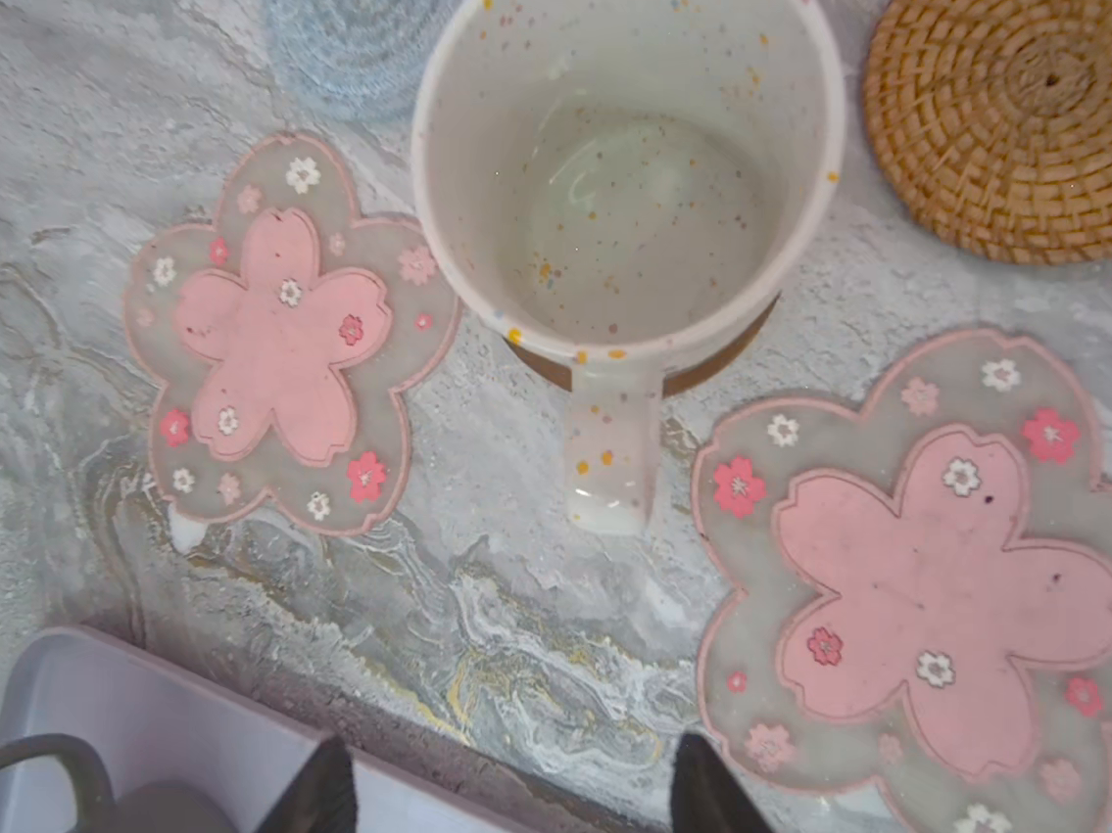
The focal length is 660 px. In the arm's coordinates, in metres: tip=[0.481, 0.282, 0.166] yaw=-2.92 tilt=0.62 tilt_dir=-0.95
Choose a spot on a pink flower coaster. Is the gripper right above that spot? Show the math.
Pink flower coaster: pixel (975, 610)
Going straight down, the gripper lands at: (607, 588)
Offset right in the picture ≈ 0.114 m
Offset up in the picture ≈ -0.001 m
Picture right, in the arm's axes = (cos(yaw), sin(yaw)) = (cos(-2.92), sin(-2.92)) = (-0.976, -0.220)
Picture up, in the arm's axes = (-sin(yaw), cos(yaw)) = (0.220, -0.976)
Move = offset right × picture right + offset up × picture up = 0.114 × (-0.976, -0.220) + (-0.001) × (0.220, -0.976) = (-0.111, -0.024) m
New position = tip + move = (0.481, 0.282) + (-0.111, -0.024) = (0.370, 0.258) m
Distance to move = √((-0.111)² + (-0.024)²) = 0.114 m
Lined up (within 0.02 m)? 0.114 ≥ 0.02, so no
